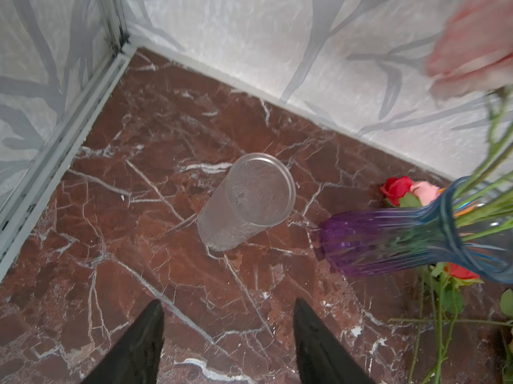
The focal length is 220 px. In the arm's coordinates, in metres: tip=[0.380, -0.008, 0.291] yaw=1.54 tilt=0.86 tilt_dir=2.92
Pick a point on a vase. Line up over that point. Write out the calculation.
Vase: at (419, 239)
Where the gripper would land: (186, 289)
Gap right in the picture ≈ 0.255 m
Gap up in the picture ≈ 0.052 m
Picture right, in the arm's axes = (cos(yaw), sin(yaw)) = (cos(1.54), sin(1.54)) = (0.031, 1.000)
Picture up, in the arm's axes = (-sin(yaw), cos(yaw)) = (-1.000, 0.031)
Move = gap right × picture right + gap up × picture up = 0.255 × (0.031, 1.000) + 0.052 × (-1.000, 0.031) = (-0.044, 0.257) m
Goal = tip + move = (0.380, -0.008) + (-0.044, 0.257) = (0.336, 0.249) m
Length of the move = √((-0.044)² + 0.257²) = 0.261 m
Lined up to begin with (within 0.02 m)? 0.261 ≥ 0.02, so no
